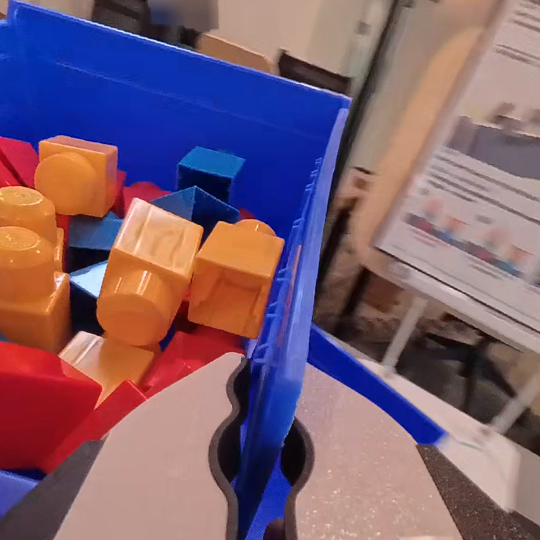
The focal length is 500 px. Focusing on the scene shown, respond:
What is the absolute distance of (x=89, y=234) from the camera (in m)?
0.26

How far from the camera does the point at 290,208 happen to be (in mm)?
352

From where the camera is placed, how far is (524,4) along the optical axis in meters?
0.50

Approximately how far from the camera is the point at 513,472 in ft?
1.74

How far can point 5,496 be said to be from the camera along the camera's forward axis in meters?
0.10

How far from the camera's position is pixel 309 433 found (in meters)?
0.09

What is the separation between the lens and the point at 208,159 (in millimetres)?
309

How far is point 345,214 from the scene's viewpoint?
2138 mm

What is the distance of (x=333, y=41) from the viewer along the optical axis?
5.30 metres
